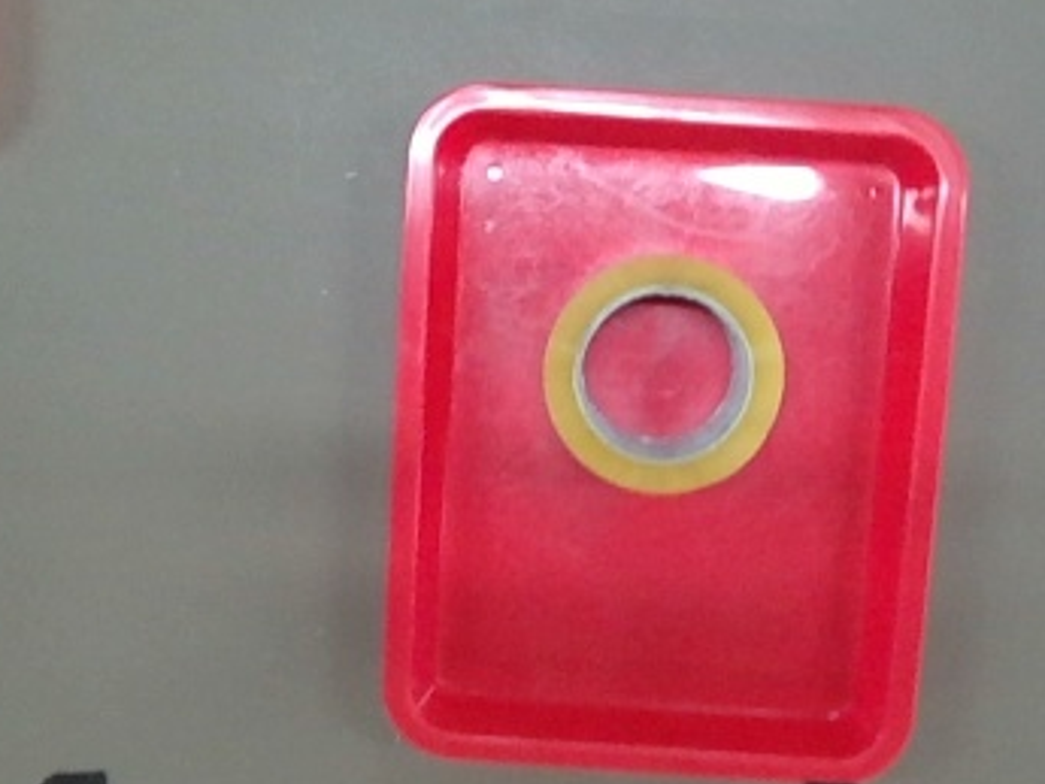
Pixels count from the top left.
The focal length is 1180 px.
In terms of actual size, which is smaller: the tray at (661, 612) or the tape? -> the tape
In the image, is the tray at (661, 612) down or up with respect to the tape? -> down
